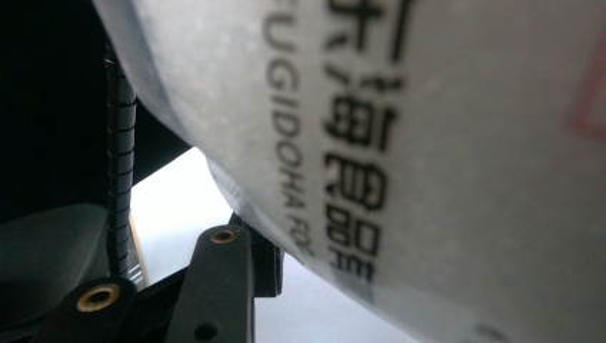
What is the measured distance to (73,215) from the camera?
21.3cm

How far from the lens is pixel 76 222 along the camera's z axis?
206 millimetres

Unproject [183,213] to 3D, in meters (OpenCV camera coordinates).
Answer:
(-0.116, 0.041, 0.304)

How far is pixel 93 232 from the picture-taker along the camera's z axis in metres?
0.197

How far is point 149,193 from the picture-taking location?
0.348 meters

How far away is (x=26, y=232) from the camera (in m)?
0.200

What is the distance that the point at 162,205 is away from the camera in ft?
1.063

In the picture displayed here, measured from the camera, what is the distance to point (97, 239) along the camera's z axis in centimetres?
19.3

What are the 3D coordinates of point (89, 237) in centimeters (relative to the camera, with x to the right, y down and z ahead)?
(-13.4, 4.1, 19.4)

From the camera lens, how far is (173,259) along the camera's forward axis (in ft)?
0.874

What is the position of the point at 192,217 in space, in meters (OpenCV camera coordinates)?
(-0.104, 0.044, 0.296)

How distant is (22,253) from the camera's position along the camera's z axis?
0.184 metres
